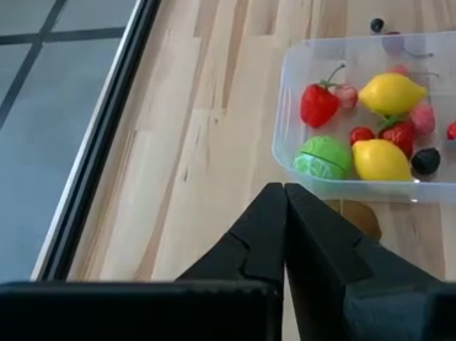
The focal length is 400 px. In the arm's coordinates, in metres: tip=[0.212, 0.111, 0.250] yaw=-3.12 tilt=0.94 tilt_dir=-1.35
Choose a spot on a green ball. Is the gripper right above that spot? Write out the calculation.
Green ball: at (325, 156)
Spot straight below the gripper: (350, 323)
Gap right in the picture ≈ -0.004 m
Gap up in the picture ≈ 0.143 m
Picture right, in the arm's axes = (cos(yaw), sin(yaw)) = (cos(-3.12), sin(-3.12)) = (-1.000, -0.022)
Picture up, in the arm's axes = (-sin(yaw), cos(yaw)) = (0.022, -1.000)
Move = gap right × picture right + gap up × picture up = -0.004 × (-1.000, -0.022) + 0.143 × (0.022, -1.000) = (0.007, -0.143) m
New position = tip + move = (0.212, 0.111) + (0.007, -0.143) = (0.219, -0.032) m
Length of the move = √(0.007² + (-0.143)²) = 0.143 m
Lined up (within 0.02 m)? 0.143 ≥ 0.02, so no
